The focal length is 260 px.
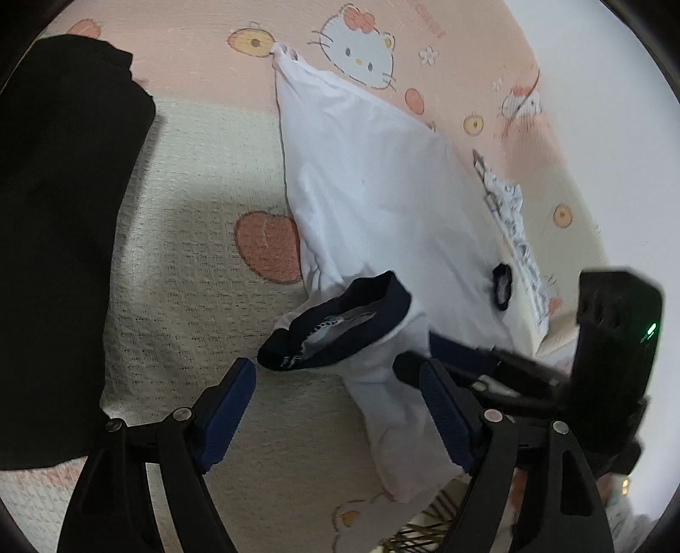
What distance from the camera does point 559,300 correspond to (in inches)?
19.11

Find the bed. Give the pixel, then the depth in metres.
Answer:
(179, 273), 0.131 metres

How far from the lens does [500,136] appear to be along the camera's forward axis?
0.510 metres

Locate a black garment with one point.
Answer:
(63,212)

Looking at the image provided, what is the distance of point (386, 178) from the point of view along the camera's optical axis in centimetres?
25.2

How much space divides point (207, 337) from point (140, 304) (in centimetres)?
4.4

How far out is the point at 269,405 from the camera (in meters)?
0.138

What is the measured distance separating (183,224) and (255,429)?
0.428 ft

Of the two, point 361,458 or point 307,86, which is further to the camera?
point 307,86

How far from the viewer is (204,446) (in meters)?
0.060

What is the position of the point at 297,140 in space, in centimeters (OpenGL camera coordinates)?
(-3.6, 13.5, -20.6)

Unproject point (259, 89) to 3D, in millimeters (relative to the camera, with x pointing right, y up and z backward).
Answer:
(-82, 212, -206)

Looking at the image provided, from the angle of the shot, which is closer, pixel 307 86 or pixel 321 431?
pixel 321 431

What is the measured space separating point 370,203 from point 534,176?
59.5 centimetres

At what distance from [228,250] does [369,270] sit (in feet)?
0.338

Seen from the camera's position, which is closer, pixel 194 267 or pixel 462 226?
pixel 194 267

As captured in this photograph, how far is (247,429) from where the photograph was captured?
0.127m

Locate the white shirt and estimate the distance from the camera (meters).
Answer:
(382, 179), 0.247 meters

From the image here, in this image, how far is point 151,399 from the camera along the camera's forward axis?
3.99 inches

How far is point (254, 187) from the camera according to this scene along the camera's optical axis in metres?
0.177
